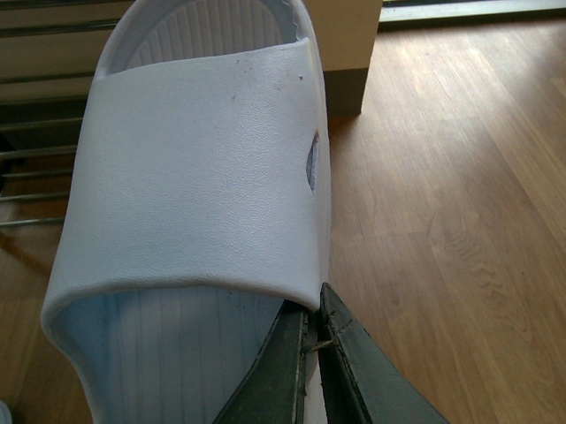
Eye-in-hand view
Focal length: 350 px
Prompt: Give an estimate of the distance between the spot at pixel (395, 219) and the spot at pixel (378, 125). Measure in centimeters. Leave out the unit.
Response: 23.1

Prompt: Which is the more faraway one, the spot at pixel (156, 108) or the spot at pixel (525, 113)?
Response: spot at pixel (525, 113)

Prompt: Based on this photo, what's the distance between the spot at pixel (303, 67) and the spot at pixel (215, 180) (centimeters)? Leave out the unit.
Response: 4.7

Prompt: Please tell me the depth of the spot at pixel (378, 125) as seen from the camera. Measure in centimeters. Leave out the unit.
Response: 73.2

